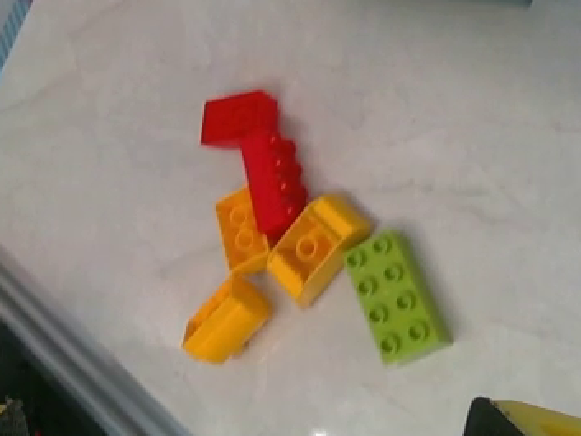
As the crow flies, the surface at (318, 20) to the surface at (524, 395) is 256 millimeters.
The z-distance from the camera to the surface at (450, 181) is 352 millimeters.
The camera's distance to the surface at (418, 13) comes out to 383 millimeters.
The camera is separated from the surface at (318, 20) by 424 millimeters.
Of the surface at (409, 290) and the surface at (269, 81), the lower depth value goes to the surface at (409, 290).
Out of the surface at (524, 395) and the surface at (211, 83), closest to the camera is the surface at (524, 395).
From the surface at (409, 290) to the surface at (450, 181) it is 64 millimeters.
